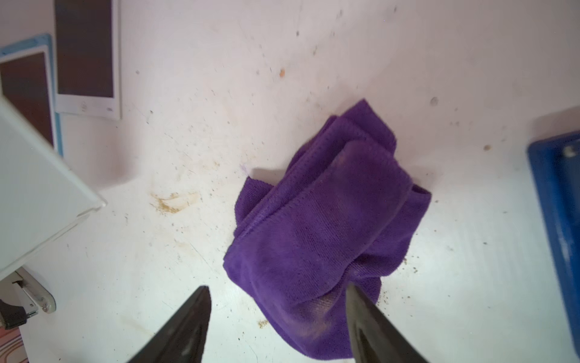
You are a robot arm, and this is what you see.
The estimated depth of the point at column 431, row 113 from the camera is 0.155 meters.
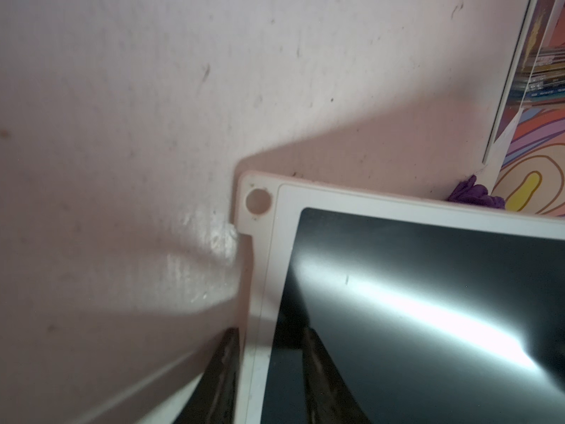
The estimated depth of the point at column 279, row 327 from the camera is 0.089 meters.
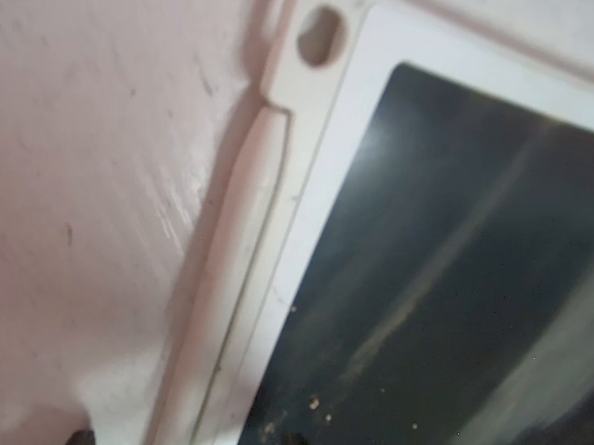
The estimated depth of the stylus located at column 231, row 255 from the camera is 0.085 meters.
